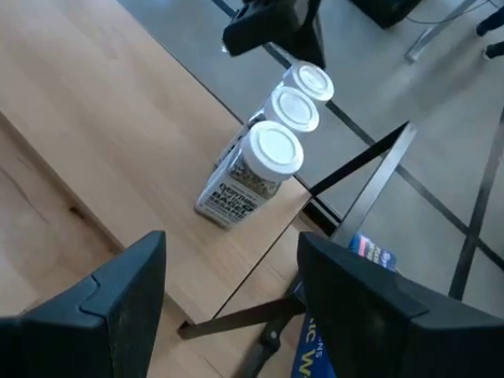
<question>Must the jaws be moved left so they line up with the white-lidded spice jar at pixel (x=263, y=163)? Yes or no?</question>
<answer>no</answer>
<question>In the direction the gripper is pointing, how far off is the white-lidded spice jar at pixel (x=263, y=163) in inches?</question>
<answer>about 5.3 inches</answer>
